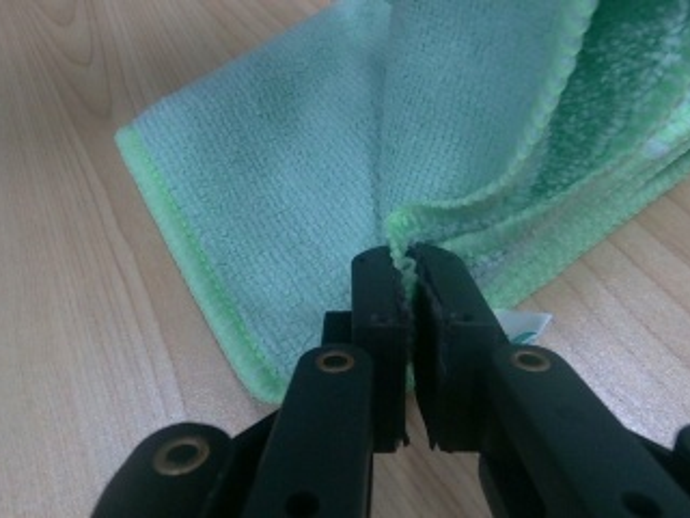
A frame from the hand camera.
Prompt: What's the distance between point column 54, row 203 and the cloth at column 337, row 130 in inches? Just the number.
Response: 4.4

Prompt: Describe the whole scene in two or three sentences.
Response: A black two-fingered gripper is pinching the edge of a folded blue-green cloth with a lighter green stitched border. The cloth rests on a pale surface with a wood grain, and a small white tag shows beside the gripper.

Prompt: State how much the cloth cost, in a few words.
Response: Can't tell from the photo.

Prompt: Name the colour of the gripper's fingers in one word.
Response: Black

